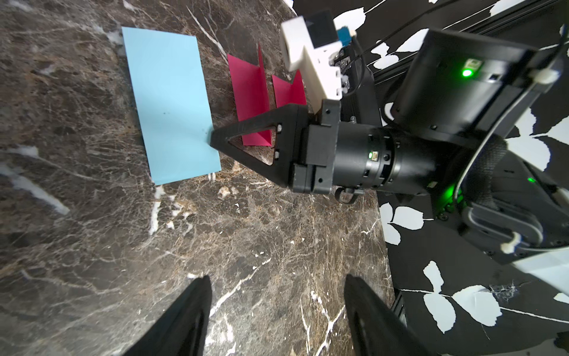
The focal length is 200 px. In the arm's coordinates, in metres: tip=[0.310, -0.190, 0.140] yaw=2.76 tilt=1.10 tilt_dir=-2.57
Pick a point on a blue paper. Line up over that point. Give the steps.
Blue paper: at (172, 104)
Spot straight below the gripper: (171, 270)
Offset right in the image ~ -0.031 m
Offset up in the image ~ 0.129 m
Image right, in the arm's axes = (cos(yaw), sin(yaw)) = (cos(2.76), sin(2.76)) = (-0.928, 0.372)
Image up, in the arm's axes = (-sin(yaw), cos(yaw)) = (-0.372, -0.928)
Move = offset right * image right + offset up * image up = -0.031 * (-0.928, 0.372) + 0.129 * (-0.372, -0.928) = (-0.019, -0.131) m
Target = tip + move = (0.310, -0.190) + (-0.019, -0.131) = (0.291, -0.321) m
Distance to move = sqrt((-0.019)**2 + (-0.131)**2) = 0.132 m
Lined up before the move (within 0.02 m)? 0.132 >= 0.02, so no
